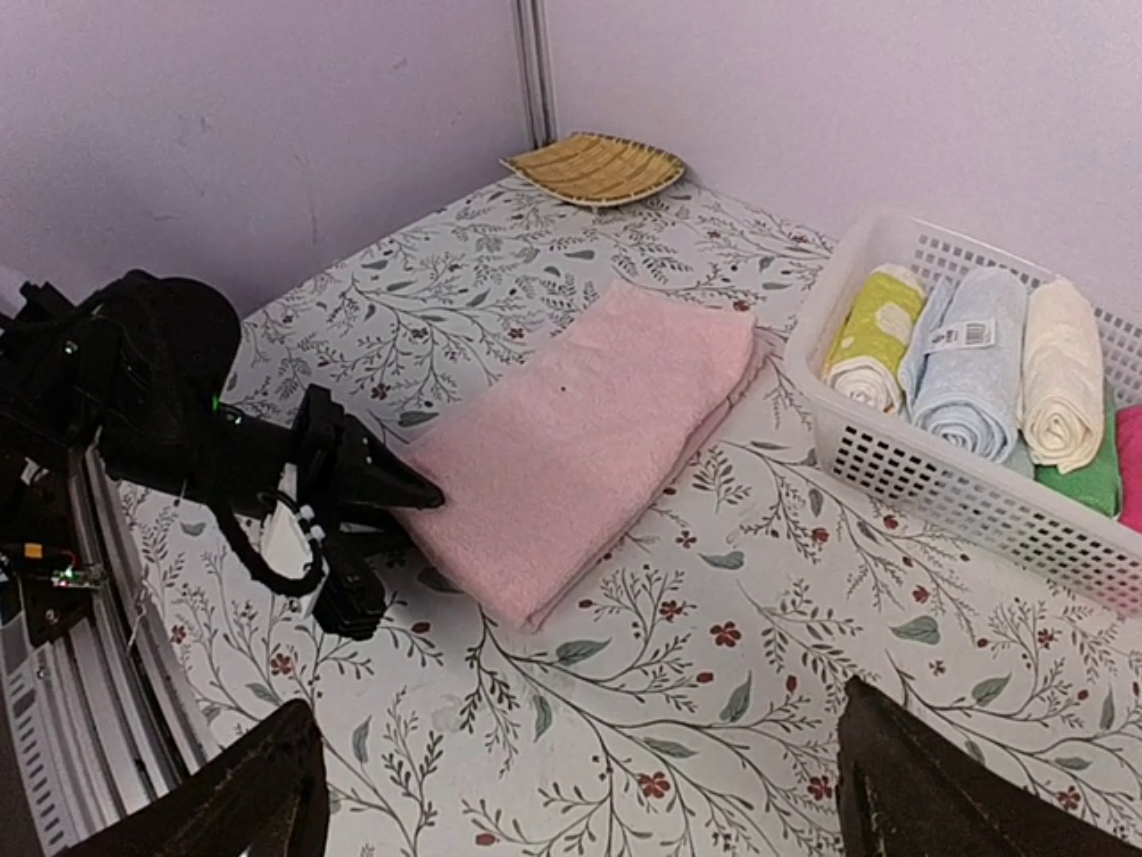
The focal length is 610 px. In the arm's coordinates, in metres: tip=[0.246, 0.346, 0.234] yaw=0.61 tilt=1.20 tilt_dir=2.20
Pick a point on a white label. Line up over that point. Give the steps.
White label: pixel (969, 334)
Where the gripper would land: (617, 837)
Error right in the picture ≈ 0.242 m
Error up in the picture ≈ 0.234 m
Picture right, in the arm's axes = (cos(yaw), sin(yaw)) = (cos(0.61), sin(0.61)) = (0.820, 0.573)
Picture up, in the arm's axes = (-sin(yaw), cos(yaw)) = (-0.573, 0.820)
Move = error right × picture right + error up × picture up = 0.242 × (0.820, 0.573) + 0.234 × (-0.573, 0.820) = (0.064, 0.331) m
New position = tip + move = (0.246, 0.346) + (0.064, 0.331) = (0.310, 0.677) m
Length of the move = √(0.064² + 0.331²) = 0.337 m
Already lined up (within 0.02 m)? 0.337 ≥ 0.02, so no
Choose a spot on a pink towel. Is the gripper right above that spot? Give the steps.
Pink towel: pixel (554, 463)
Where the gripper would land: (617, 837)
Error right in the picture ≈ -0.029 m
Error up in the picture ≈ 0.233 m
Picture right, in the arm's axes = (cos(yaw), sin(yaw)) = (cos(0.61), sin(0.61)) = (0.820, 0.573)
Picture up, in the arm's axes = (-sin(yaw), cos(yaw)) = (-0.573, 0.820)
Move = error right × picture right + error up × picture up = -0.029 × (0.820, 0.573) + 0.233 × (-0.573, 0.820) = (-0.157, 0.174) m
New position = tip + move = (0.246, 0.346) + (-0.157, 0.174) = (0.089, 0.520) m
Length of the move = √((-0.157)² + 0.174²) = 0.234 m
Lined up (within 0.02 m)? 0.234 ≥ 0.02, so no
